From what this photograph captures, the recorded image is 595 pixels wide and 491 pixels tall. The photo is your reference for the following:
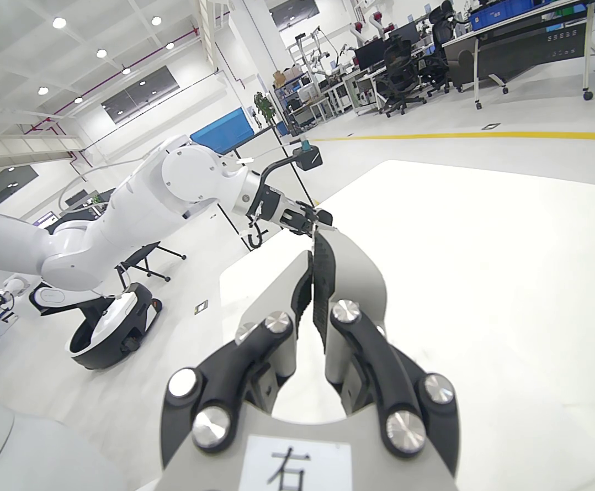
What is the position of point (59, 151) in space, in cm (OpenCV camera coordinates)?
(-513.0, -204.6, 540.0)

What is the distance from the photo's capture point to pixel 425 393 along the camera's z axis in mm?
66

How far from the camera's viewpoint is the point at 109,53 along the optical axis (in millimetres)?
4545

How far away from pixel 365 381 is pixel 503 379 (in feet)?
0.758

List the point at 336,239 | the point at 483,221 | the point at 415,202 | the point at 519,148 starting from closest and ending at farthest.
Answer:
the point at 336,239
the point at 483,221
the point at 415,202
the point at 519,148

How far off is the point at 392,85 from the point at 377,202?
14.232 feet

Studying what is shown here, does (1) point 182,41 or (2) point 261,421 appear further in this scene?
(1) point 182,41

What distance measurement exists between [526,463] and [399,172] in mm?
615

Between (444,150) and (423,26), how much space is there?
291.1 cm

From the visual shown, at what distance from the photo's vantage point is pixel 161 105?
18.936ft

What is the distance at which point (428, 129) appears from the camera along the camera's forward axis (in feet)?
9.567

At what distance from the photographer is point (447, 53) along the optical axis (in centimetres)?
308.0

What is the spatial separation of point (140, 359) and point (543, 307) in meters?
2.565

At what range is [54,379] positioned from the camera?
2609 millimetres

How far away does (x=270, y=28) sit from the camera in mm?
4214

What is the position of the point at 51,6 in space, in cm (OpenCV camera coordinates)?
(-309.1, -298.3, 286.7)

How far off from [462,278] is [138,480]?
1.779 metres

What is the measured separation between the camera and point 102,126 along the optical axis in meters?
5.700

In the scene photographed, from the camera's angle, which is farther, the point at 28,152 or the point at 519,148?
the point at 28,152

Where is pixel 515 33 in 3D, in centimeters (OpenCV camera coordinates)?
(187.3, -181.4, 206.4)

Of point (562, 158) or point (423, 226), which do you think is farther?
point (562, 158)

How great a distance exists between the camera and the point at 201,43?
5.535 metres

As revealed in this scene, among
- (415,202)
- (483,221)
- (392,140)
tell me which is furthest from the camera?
(392,140)
